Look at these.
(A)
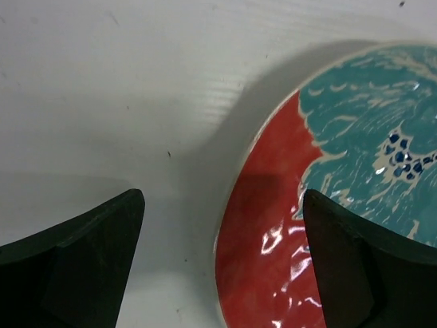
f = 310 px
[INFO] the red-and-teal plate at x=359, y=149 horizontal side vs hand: right
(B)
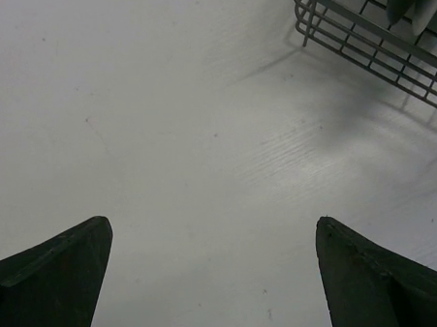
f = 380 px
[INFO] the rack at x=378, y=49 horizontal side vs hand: right
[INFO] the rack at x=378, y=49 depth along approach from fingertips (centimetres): 19.3
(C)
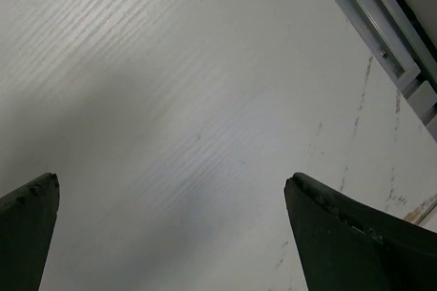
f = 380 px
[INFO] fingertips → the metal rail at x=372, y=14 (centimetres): 20.3
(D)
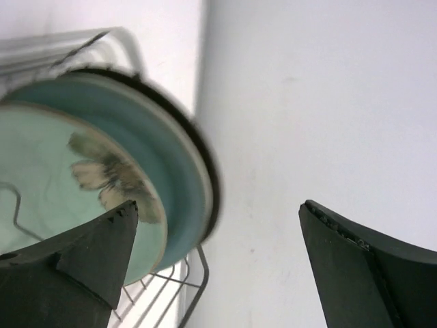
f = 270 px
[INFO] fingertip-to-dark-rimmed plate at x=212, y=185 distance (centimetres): 9.3
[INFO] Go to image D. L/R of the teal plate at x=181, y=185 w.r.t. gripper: left
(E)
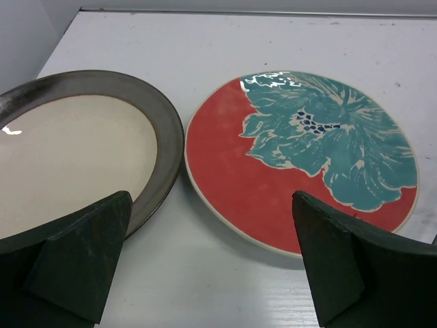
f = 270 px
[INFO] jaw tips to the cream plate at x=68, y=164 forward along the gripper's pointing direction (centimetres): 9.0
